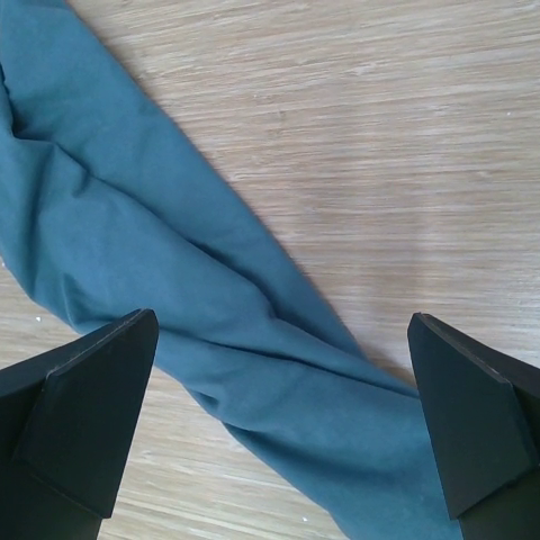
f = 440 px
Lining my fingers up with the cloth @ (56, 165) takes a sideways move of 161 mm to the left.
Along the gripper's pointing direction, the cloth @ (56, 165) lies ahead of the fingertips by 172 mm.
